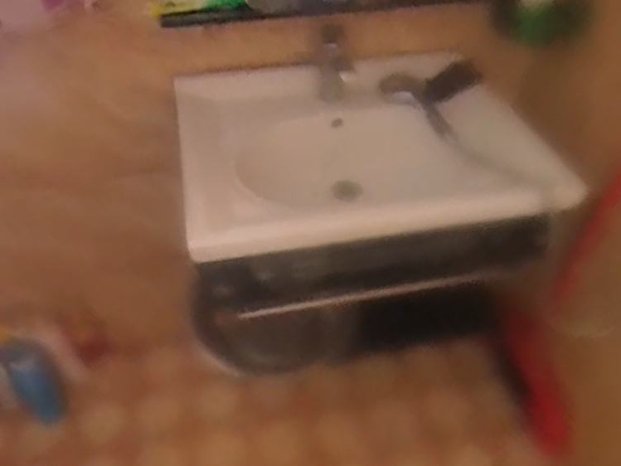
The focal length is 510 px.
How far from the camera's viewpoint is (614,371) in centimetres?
109.3

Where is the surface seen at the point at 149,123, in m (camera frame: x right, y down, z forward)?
(-0.367, -0.249, 1.161)

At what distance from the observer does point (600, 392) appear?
1132mm

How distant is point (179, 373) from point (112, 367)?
0.572 feet

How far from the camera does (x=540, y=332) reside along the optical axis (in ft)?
3.857

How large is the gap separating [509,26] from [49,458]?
1439 millimetres

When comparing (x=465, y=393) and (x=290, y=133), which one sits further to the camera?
(x=465, y=393)

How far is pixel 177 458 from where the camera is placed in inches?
49.91

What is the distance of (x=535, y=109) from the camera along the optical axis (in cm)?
102.4

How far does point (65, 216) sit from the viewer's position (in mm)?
1247

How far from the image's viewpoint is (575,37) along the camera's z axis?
0.953 meters

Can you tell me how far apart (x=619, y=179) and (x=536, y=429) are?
0.681 meters

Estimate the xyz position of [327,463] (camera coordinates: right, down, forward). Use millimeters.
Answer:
(41, 544, 1201)

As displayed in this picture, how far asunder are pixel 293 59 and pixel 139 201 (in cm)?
53.5

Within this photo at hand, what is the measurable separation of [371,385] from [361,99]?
75.0 cm

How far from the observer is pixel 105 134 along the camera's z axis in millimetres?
1150

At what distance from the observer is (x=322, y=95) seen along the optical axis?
972 millimetres

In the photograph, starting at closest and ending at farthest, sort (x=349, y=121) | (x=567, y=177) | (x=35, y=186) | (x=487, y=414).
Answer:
(x=567, y=177), (x=349, y=121), (x=35, y=186), (x=487, y=414)

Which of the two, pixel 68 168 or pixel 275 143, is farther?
pixel 68 168

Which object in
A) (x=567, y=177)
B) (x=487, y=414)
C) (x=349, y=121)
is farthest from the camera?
(x=487, y=414)

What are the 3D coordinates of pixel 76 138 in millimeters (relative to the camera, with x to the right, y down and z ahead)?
(-518, -210, 1128)

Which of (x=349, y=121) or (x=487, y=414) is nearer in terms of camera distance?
(x=349, y=121)

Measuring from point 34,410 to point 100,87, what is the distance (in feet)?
2.703
